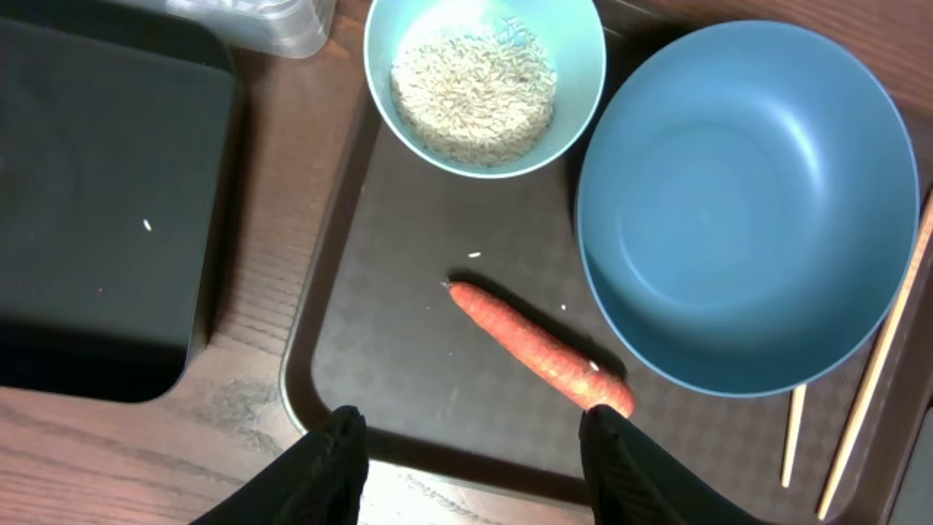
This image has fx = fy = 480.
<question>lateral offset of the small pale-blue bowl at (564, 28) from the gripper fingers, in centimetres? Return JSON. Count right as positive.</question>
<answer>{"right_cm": 5.0}</answer>
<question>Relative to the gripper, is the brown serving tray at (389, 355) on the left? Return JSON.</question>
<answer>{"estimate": true}</answer>
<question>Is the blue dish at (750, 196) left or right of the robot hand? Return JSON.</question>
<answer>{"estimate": "right"}</answer>
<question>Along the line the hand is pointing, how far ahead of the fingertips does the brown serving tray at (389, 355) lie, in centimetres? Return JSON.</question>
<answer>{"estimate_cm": 15.7}</answer>
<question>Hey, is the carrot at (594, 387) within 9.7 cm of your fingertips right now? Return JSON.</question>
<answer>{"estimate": false}</answer>
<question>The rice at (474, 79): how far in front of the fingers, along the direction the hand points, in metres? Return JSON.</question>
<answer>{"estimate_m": 0.208}</answer>
